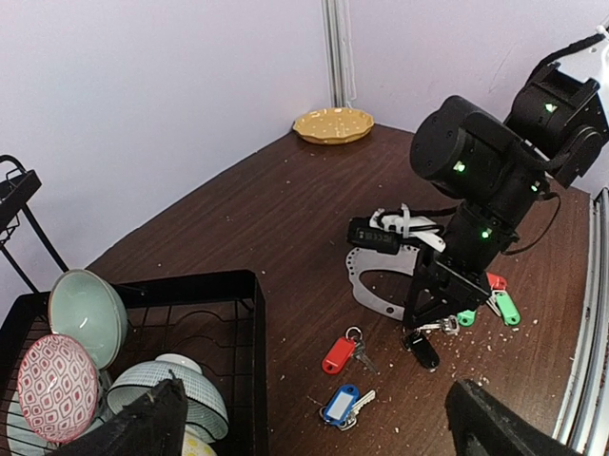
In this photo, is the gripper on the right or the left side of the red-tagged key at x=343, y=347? left
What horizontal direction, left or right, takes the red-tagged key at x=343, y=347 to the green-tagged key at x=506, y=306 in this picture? right
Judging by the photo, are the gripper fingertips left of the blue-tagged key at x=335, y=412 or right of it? left
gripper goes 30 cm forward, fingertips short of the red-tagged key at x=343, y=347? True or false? false
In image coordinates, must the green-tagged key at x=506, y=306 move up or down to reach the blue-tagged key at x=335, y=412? down
